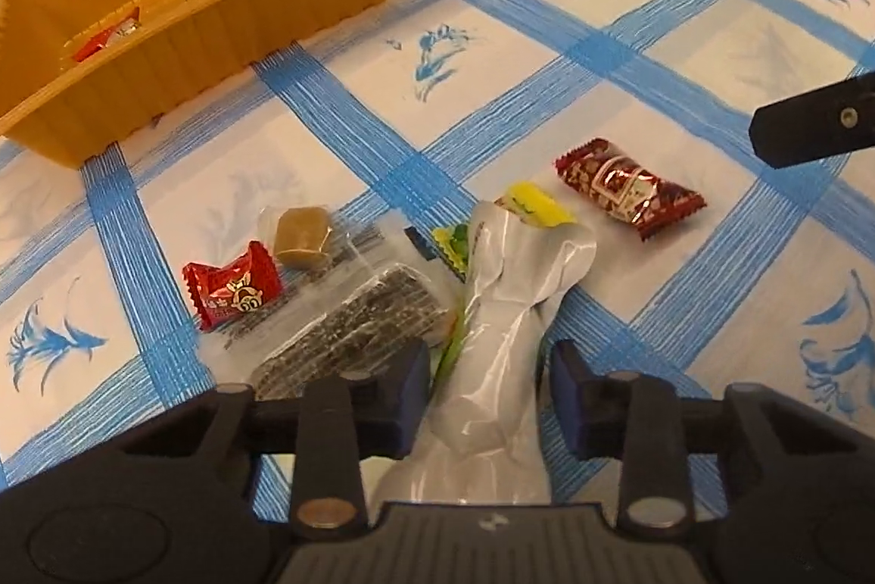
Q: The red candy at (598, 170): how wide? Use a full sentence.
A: The breadth of the red candy at (598, 170) is about 2.2 cm.
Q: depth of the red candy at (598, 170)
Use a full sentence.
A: As far as I can tell, the red candy at (598, 170) is 21.2 cm from the camera.
